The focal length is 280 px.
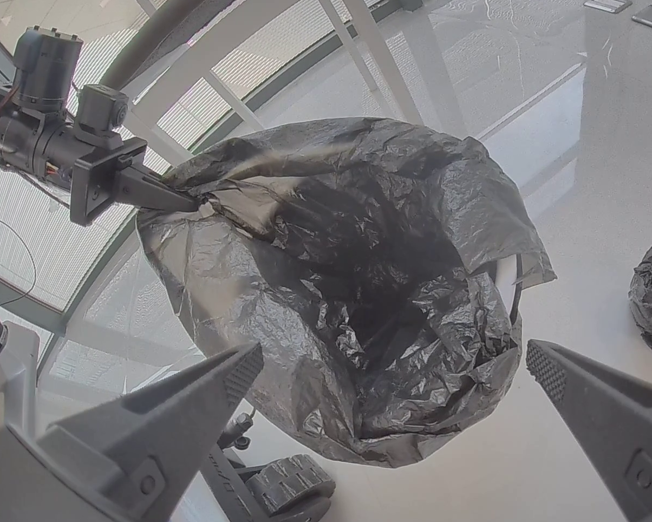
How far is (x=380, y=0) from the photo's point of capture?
2.841 feet

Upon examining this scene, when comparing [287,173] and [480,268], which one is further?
[287,173]

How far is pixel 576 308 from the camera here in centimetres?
25.8

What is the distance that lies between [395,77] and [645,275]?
0.402 meters

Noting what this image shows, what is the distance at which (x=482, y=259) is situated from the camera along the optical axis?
0.127 metres

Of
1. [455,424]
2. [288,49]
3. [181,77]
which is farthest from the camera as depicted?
[288,49]

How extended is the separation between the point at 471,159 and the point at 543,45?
0.658 metres

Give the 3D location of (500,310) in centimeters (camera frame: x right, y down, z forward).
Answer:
(8.1, 2.7, 11.7)

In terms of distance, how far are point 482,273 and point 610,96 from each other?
1.769 feet

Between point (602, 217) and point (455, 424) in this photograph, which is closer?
point (455, 424)

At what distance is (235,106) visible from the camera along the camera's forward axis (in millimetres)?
657

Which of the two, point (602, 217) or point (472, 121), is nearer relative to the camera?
point (602, 217)

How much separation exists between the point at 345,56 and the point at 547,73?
2.475 feet

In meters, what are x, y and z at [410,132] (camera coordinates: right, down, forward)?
(0.052, -0.082, 0.161)

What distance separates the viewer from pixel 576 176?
298 millimetres

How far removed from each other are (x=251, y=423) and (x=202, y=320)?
29.6cm

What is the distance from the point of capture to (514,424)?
0.265 metres

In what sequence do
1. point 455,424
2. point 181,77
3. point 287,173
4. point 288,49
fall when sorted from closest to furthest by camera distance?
point 455,424, point 287,173, point 181,77, point 288,49

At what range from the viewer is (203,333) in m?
0.184

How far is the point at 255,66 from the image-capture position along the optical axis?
1.031 meters

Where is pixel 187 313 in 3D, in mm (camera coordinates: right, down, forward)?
(-97, 38, 194)

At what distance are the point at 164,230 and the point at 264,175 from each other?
98 millimetres

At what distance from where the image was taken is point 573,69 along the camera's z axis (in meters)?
0.338
